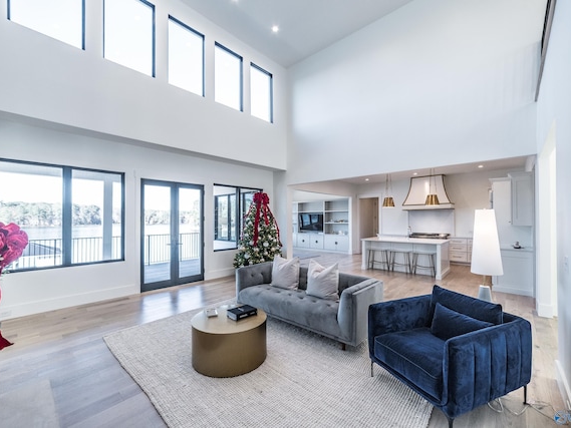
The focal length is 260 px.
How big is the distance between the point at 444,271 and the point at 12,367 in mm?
8008

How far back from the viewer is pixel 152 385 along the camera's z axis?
2363mm

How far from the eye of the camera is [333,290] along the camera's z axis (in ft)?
11.6

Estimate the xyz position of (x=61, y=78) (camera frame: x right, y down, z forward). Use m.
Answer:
(-3.26, -1.97, 3.76)

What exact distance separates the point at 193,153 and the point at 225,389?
4.58m

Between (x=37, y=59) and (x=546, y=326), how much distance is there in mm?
7930

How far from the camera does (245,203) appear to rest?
7.18 metres

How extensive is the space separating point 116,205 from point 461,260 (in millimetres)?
9489

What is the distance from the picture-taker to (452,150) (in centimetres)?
491

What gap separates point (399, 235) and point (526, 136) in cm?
567

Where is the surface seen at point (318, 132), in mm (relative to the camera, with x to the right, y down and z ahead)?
(834, -2081, 6790)

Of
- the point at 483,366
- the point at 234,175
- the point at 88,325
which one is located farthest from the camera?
the point at 234,175

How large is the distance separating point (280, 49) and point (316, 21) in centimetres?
127

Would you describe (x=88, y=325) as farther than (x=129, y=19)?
No

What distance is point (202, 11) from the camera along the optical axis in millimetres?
5455

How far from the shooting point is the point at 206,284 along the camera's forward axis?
592 cm

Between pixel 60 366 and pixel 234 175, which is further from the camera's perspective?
pixel 234 175

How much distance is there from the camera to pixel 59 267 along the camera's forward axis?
428 cm

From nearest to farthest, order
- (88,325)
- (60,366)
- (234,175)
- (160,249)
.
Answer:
(60,366), (88,325), (160,249), (234,175)

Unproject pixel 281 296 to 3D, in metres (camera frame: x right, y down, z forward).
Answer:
(-0.06, 1.11, 3.58)

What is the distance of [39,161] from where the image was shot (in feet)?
13.4

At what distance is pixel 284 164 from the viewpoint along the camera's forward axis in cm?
745
